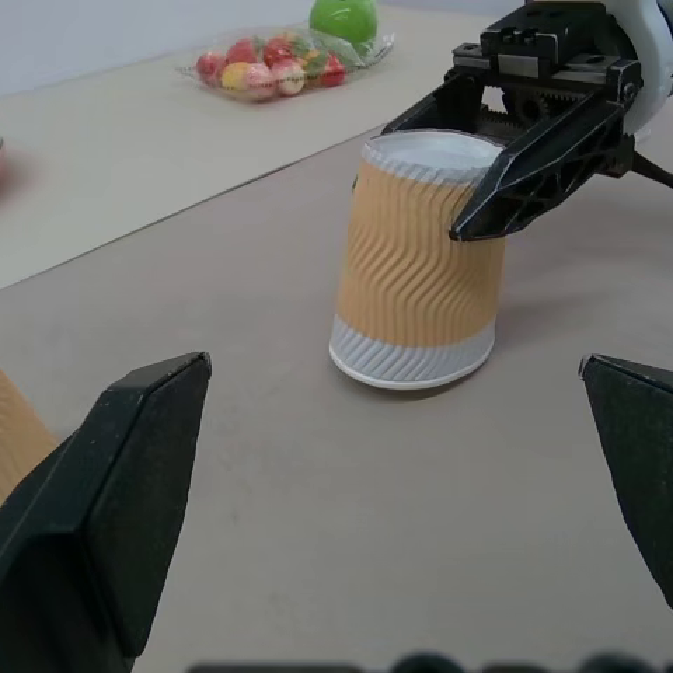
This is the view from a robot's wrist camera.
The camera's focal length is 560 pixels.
Along whichever side is longest, how long is the ribbed yellow-orange paper cup near (421, 290)? Answer in mm.
=> Maybe 101 mm.
How broad is the ribbed yellow-orange paper cup near (421, 290)? Answer in mm.
=> It measures about 60 mm.
Give the depth of the ribbed yellow-orange paper cup near (421, 290) relative to the camera. Answer in mm.
=> Close to 203 mm.
